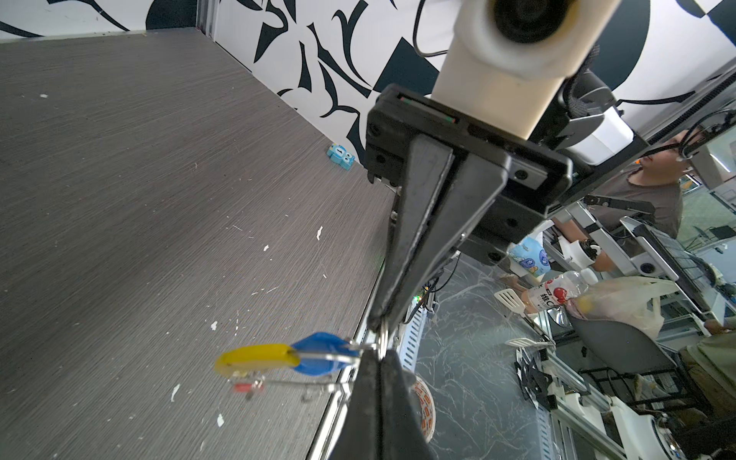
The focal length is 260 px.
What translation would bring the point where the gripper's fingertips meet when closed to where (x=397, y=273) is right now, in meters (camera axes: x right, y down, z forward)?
(0.009, -0.032, 0.006)

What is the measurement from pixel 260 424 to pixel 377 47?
717mm

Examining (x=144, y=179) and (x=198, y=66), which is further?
(x=198, y=66)

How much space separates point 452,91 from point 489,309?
0.69 meters

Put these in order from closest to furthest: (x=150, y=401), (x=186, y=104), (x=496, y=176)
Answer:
(x=496, y=176) → (x=150, y=401) → (x=186, y=104)

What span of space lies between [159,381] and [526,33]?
16.90 inches

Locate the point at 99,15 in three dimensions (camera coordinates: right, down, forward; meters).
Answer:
(-0.551, -0.377, 0.508)

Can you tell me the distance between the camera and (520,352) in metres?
0.65

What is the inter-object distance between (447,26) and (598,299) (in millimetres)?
1299

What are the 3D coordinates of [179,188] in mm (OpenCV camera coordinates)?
(-327, -48, 424)

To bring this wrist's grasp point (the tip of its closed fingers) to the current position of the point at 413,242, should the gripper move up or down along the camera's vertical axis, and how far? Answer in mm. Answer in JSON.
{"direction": "up", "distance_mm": 43}

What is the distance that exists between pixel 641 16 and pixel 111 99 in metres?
0.95

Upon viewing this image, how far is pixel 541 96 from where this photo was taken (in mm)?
100

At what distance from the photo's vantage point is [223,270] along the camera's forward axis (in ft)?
1.29

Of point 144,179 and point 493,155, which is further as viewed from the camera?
point 144,179

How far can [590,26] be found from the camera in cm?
6.1

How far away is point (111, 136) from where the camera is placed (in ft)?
1.35

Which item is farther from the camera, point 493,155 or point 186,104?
point 186,104

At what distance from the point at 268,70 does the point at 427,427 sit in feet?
2.89

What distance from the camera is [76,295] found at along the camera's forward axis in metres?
0.30

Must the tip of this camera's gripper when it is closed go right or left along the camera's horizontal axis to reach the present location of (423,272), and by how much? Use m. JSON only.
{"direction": "right", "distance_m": 0.019}

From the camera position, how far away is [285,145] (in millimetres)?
614

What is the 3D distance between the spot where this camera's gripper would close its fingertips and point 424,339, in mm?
473

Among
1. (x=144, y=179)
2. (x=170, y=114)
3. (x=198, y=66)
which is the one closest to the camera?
(x=144, y=179)

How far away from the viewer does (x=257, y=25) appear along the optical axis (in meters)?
0.68

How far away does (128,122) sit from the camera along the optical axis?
1.436 feet

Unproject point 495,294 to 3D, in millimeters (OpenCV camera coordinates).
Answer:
(334, 196, 729)
